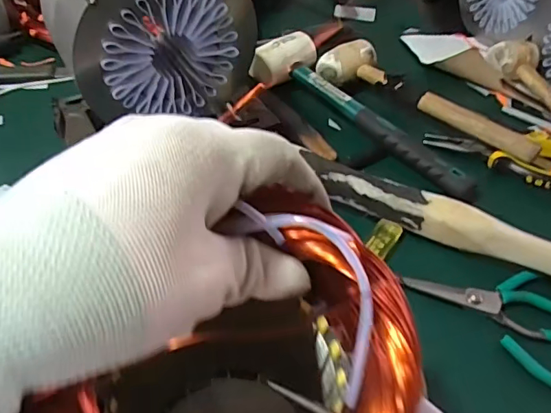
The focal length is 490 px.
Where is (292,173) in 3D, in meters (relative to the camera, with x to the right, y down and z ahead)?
(0.007, -0.013, 0.196)

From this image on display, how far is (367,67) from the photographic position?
1.862 feet

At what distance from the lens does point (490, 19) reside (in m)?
0.69

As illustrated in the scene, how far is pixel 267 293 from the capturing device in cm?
19.2

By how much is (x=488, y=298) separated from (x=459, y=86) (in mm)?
325

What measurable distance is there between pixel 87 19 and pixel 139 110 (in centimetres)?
8.9

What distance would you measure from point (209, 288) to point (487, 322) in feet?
0.95

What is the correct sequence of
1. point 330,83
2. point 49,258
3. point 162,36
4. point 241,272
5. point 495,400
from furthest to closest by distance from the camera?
point 330,83 > point 162,36 > point 495,400 > point 241,272 > point 49,258

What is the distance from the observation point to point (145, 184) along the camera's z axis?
147 millimetres

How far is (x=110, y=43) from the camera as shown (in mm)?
366

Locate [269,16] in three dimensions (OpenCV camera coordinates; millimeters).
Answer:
(-9, -277, 711)

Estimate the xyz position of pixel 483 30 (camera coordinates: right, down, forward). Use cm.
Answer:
(29.9, -25.3, 70.1)

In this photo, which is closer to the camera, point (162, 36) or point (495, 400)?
point (495, 400)

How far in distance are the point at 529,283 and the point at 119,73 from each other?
14.85 inches

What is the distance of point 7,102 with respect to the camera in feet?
1.76

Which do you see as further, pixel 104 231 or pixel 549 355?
pixel 549 355

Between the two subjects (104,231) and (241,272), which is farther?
(241,272)

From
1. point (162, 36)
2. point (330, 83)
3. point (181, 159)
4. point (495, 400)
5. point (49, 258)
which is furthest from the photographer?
point (330, 83)

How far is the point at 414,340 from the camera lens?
170 mm

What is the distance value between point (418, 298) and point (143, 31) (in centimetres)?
29.8

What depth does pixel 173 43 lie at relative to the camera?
1.301ft

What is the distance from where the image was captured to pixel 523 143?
48.1 cm

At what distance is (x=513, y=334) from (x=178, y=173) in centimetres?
32.8
